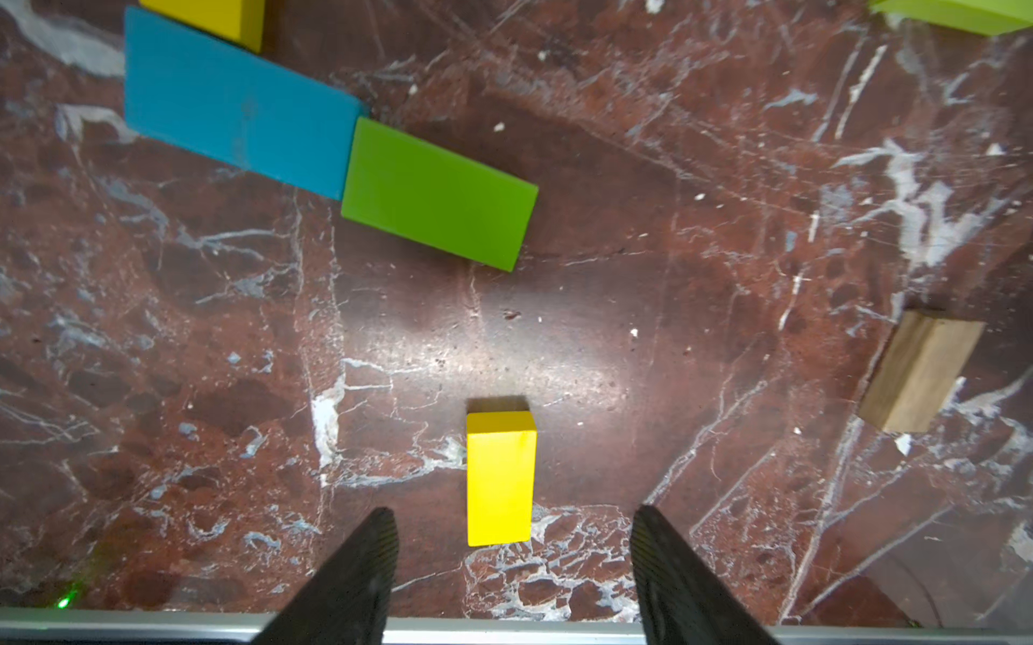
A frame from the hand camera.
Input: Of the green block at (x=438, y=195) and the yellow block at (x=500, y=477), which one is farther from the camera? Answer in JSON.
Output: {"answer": "yellow block"}
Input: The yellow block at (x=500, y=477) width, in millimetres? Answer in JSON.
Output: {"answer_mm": 29}
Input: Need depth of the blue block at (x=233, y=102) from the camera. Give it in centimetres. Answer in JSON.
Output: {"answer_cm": 11}
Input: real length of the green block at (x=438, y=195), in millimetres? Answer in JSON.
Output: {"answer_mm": 60}
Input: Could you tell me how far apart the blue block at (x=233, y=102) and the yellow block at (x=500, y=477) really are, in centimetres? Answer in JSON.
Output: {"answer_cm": 16}
